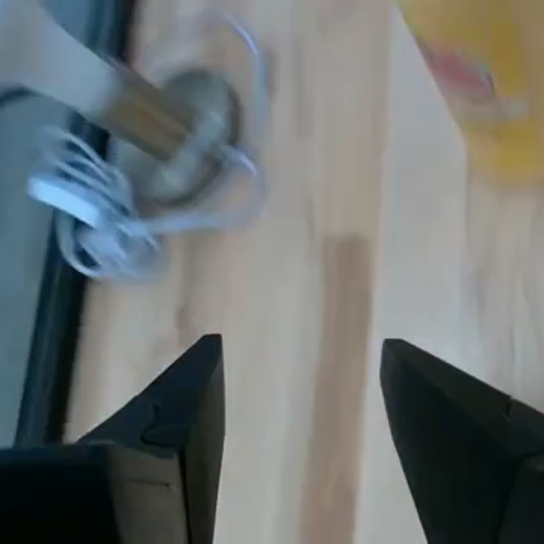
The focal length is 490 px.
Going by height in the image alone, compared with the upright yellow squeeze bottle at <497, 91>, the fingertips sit lower.
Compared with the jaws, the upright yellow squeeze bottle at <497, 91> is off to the right.
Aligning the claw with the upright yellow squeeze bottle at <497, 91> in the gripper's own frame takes 0.06 m to the right and 0.06 m up.
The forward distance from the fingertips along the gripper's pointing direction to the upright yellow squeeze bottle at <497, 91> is 0.07 m.
